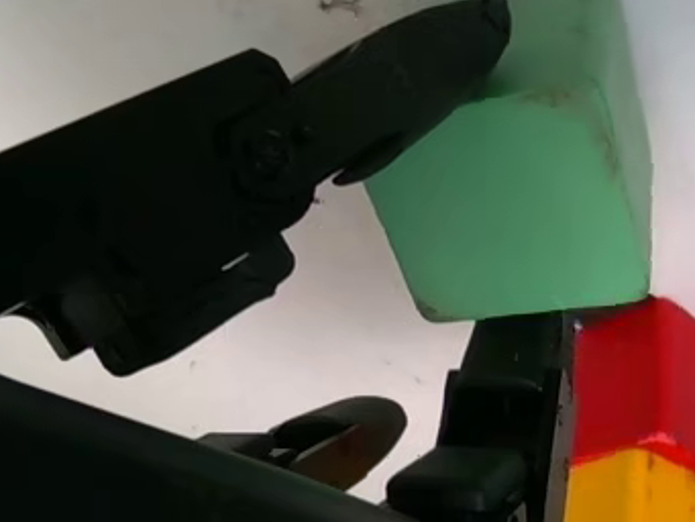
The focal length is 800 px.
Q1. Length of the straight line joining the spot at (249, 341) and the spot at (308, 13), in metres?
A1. Straight-line distance, the spot at (249, 341) to the spot at (308, 13): 0.165m.

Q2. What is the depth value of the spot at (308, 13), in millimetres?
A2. Seen from the camera, the spot at (308, 13) lies at a depth of 199mm.

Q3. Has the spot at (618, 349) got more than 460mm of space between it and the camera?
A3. No.

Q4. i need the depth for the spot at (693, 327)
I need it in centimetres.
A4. From where the picture was taken, the spot at (693, 327) is about 25.0cm away.

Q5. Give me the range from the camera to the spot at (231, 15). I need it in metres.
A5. From where the picture was taken, the spot at (231, 15) is about 0.205m away.

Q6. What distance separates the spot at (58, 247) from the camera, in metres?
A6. The z-distance from the camera to the spot at (58, 247) is 0.078m.

